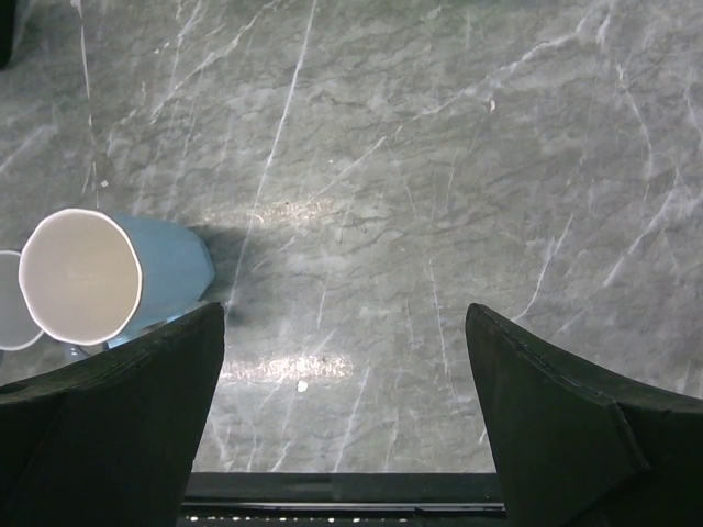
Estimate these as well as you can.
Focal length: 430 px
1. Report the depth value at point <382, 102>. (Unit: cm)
33.4 cm.
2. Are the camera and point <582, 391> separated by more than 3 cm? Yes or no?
Yes.
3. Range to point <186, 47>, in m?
0.358 m.
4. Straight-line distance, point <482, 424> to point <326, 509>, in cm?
14.7 cm.
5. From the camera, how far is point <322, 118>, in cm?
34.2 cm.
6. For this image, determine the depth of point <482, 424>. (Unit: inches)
13.0 in.
